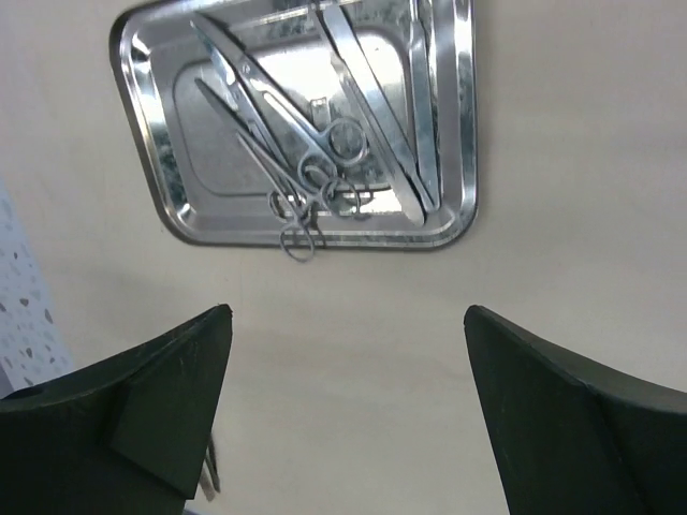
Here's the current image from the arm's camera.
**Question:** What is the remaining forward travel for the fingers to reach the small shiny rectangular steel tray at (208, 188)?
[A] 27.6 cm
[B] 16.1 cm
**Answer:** B

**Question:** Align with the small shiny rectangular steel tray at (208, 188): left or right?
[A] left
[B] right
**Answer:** A

